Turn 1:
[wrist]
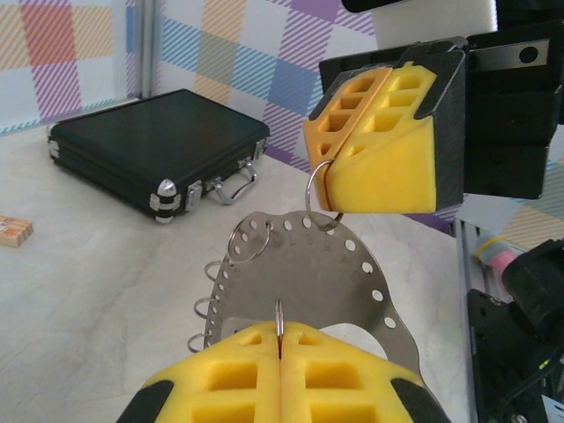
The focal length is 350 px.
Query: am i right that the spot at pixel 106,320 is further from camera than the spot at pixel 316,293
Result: yes
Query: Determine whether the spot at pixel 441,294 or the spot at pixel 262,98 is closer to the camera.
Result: spot at pixel 441,294
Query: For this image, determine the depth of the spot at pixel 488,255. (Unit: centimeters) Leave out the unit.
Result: 55.5
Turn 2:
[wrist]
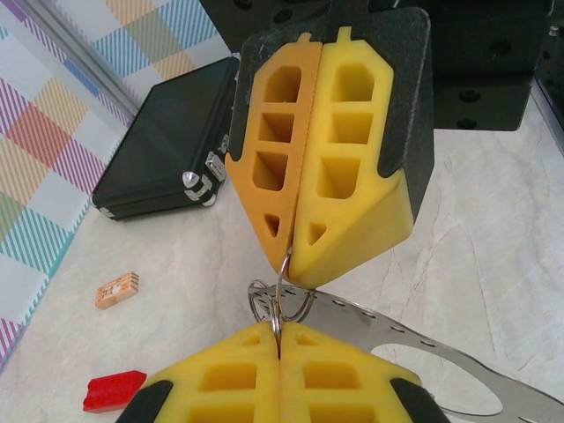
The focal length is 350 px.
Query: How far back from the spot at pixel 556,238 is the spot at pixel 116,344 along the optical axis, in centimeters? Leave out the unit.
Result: 14.0
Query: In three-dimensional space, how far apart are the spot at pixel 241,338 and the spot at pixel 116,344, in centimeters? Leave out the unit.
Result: 41.4
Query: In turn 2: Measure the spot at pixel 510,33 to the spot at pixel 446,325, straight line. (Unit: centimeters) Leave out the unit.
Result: 24.5
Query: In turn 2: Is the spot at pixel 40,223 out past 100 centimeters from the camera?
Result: no
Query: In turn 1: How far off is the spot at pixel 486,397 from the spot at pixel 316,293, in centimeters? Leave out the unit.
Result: 35.1
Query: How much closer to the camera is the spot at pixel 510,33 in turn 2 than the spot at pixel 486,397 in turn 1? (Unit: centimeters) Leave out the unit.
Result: 25.9
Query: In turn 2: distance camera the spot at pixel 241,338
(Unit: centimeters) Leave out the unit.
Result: 8.0
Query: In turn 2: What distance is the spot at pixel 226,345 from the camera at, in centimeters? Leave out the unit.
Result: 7.7
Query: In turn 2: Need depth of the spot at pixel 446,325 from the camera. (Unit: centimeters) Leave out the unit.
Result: 28.2
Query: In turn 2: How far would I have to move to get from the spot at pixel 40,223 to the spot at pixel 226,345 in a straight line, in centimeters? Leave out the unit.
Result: 67.0
